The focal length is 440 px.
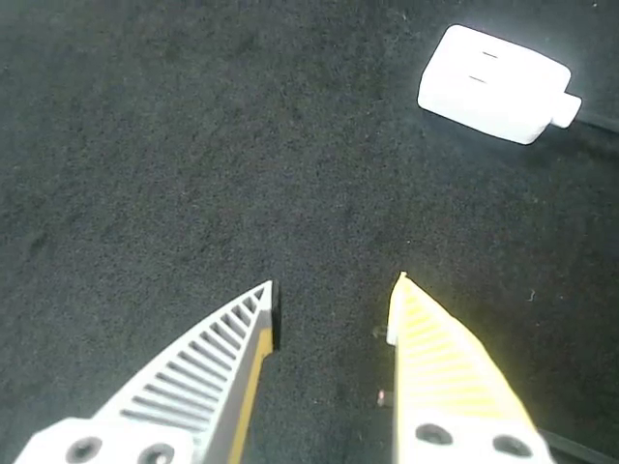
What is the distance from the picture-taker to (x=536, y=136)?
0.17 metres

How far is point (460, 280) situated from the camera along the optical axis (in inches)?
6.47

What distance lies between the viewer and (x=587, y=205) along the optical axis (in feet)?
0.55

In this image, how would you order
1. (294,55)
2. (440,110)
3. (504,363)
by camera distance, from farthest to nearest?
1. (294,55)
2. (440,110)
3. (504,363)

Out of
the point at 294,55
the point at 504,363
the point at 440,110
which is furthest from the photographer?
the point at 294,55

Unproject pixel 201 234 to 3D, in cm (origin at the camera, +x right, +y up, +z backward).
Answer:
(-4.1, -0.3, -18.3)

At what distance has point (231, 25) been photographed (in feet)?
0.69

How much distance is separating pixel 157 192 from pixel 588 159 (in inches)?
6.91

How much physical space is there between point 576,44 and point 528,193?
72 millimetres

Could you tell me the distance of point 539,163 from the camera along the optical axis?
17.3 cm

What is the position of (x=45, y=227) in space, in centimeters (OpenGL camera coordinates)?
(-11.1, -0.1, -19.4)

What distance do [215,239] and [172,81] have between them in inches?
3.20

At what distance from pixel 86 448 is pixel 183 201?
12.7cm

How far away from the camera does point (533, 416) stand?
0.15 meters

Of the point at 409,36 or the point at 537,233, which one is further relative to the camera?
the point at 409,36

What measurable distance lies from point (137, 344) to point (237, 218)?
63mm

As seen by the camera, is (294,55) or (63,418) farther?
(294,55)

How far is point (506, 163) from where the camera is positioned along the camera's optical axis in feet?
0.57

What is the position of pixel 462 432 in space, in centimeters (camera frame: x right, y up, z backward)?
(2.7, -3.4, -7.4)

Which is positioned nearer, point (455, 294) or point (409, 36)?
point (455, 294)

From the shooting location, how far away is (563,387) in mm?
150

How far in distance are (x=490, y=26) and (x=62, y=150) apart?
20.0cm

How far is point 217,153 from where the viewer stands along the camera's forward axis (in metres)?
0.19
